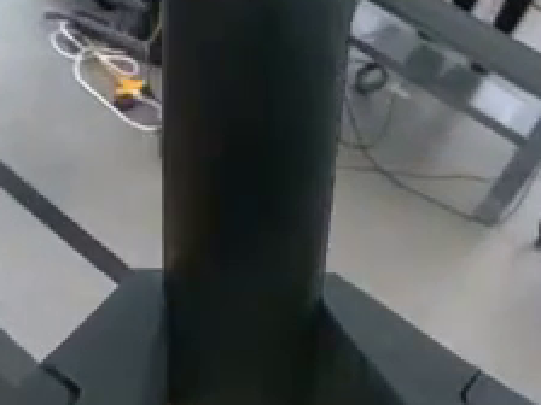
the spot at (x=274, y=263) observed depth ... 86 millimeters
greater camera distance (the spot at (x=373, y=145), the spot at (x=283, y=271)) ... the spot at (x=373, y=145)
d(the spot at (x=438, y=37), the spot at (x=283, y=271)) ... 2505 millimeters
